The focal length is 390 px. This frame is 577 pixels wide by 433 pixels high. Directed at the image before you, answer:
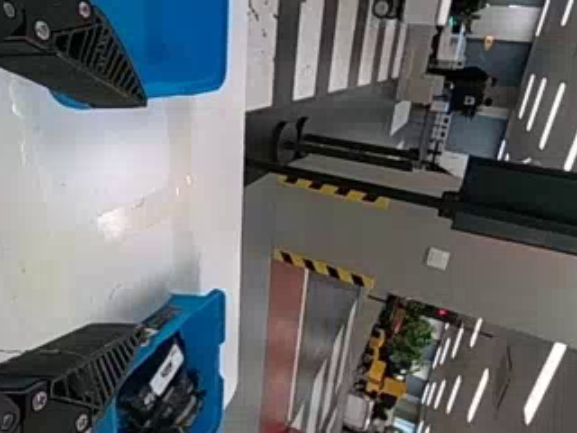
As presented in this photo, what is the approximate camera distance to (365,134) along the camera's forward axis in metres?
4.992

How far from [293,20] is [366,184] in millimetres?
1300

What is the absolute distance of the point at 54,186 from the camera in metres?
0.390

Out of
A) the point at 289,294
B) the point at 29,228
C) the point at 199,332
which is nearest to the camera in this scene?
the point at 29,228

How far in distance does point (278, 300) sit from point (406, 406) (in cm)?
821.2

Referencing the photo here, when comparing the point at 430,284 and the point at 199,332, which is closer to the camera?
the point at 199,332

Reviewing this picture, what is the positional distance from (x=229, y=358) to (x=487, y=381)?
6.866 meters

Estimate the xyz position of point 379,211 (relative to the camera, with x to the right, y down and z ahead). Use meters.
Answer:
(0.593, -0.029, 2.556)

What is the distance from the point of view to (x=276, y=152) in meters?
2.634

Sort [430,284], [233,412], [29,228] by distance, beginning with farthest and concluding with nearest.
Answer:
[233,412], [430,284], [29,228]

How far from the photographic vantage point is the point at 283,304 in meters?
3.656

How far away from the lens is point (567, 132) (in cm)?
596.4

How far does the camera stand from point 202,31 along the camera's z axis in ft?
1.510

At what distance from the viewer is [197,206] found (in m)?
0.629

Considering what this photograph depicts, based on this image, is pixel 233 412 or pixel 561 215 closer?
pixel 561 215

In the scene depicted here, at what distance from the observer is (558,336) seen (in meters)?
2.335

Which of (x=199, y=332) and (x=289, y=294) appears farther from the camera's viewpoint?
(x=289, y=294)

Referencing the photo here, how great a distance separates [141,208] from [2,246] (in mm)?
177

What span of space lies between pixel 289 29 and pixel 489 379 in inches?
250.12

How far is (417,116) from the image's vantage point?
359.25 inches

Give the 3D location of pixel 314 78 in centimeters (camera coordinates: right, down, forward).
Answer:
(19.8, -105.4, 297.1)

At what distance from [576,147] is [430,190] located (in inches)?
159.13

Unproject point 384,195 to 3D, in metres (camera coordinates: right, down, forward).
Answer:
(0.425, -0.092, 1.728)
